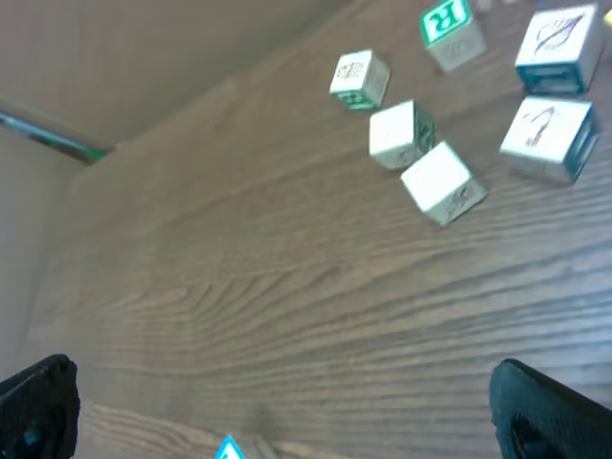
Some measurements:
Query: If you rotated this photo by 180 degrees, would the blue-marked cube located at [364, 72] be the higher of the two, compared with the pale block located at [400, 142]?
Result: no
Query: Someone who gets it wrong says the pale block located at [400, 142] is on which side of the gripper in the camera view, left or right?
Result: left
